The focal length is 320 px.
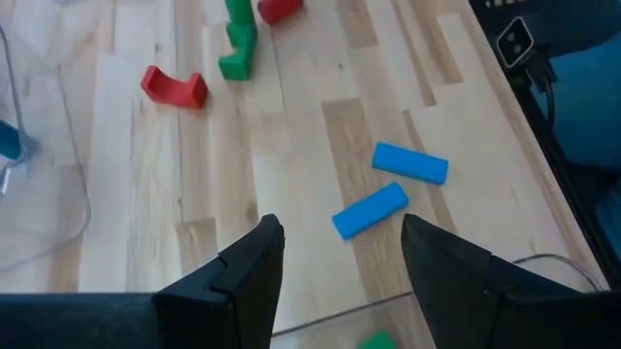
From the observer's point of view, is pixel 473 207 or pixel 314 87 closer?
pixel 473 207

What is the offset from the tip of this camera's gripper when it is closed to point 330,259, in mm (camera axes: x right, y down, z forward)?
(6, 60, 193)

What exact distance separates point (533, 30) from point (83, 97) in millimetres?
515

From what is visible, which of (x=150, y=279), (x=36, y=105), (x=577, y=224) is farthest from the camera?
(x=36, y=105)

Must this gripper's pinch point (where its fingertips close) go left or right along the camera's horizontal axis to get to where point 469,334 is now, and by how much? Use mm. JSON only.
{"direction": "right", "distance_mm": 24}

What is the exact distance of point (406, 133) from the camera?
1.157 feet

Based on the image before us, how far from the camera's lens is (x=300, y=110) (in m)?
0.363

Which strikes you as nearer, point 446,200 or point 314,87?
point 446,200

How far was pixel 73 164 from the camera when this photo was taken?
336mm

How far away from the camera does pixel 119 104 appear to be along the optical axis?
364 millimetres

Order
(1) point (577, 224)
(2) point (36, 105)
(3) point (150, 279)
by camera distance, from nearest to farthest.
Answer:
(3) point (150, 279), (1) point (577, 224), (2) point (36, 105)

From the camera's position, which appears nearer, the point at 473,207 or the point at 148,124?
the point at 473,207

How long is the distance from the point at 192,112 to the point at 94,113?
114 mm

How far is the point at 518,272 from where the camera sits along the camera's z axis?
66 millimetres

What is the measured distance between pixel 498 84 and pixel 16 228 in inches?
21.59

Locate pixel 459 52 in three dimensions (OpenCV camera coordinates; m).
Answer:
(0.184, -0.158, 0.394)

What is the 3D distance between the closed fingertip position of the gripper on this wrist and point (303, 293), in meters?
0.203

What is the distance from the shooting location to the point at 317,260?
30.2 cm

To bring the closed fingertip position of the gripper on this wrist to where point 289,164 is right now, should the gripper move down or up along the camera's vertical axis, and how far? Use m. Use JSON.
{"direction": "up", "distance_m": 0.033}

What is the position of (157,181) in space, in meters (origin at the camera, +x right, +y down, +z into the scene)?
(-0.164, 0.004, 0.330)

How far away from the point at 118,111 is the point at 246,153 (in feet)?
0.529

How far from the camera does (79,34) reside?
0.401m

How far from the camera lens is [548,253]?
1.002 ft

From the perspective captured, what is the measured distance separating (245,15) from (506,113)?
1.066 feet

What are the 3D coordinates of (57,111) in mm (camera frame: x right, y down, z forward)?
(-296, -77, 360)

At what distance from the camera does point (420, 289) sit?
0.300ft

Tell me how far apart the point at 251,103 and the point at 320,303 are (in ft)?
0.758
